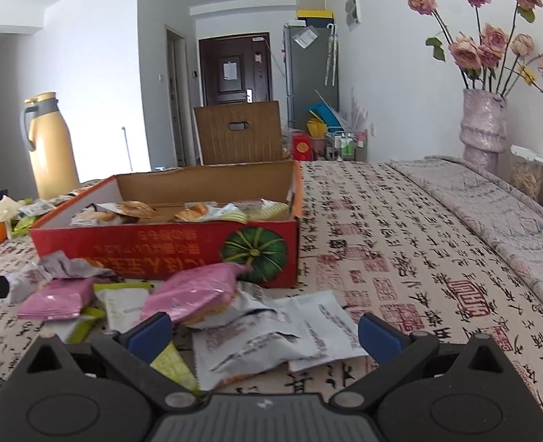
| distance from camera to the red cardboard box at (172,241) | 0.245m. |
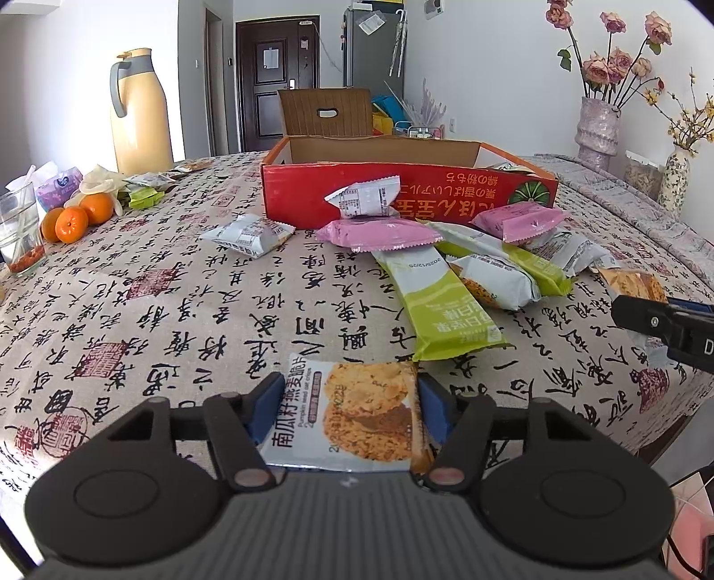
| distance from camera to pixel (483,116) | 1.478m. |
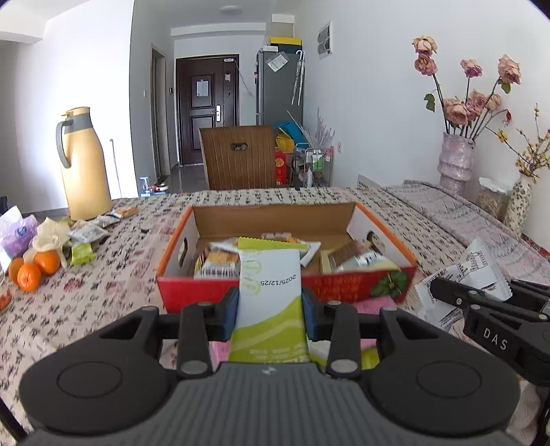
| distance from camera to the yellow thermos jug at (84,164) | 0.526m. |
